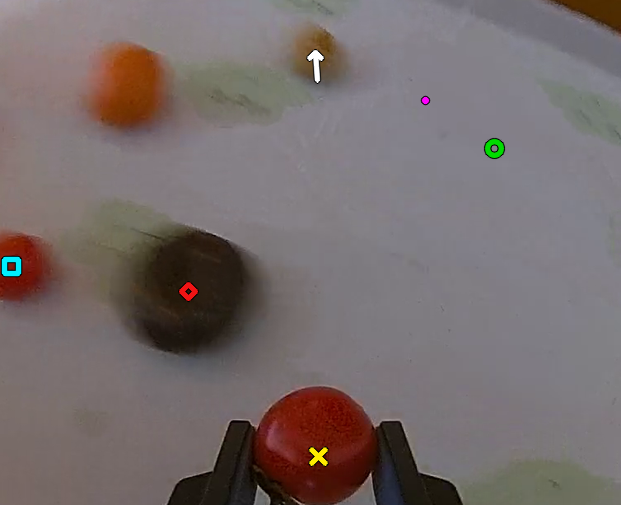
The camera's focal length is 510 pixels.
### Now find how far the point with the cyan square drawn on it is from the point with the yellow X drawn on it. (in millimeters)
about 138 mm

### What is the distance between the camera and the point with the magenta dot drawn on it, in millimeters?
about 240 mm

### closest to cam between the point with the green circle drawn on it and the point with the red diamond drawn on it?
the point with the red diamond drawn on it

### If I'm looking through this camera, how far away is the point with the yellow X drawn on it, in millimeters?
about 99 mm

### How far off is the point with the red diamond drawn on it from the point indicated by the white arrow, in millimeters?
about 138 mm

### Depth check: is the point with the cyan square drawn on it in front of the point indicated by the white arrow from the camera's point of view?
yes

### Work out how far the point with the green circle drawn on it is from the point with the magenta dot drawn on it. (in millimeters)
about 42 mm

